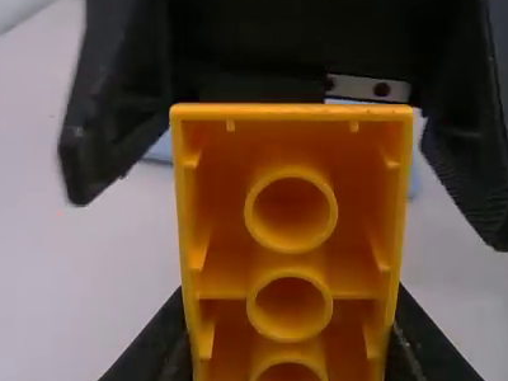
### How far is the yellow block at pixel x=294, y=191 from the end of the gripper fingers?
About 2.9cm

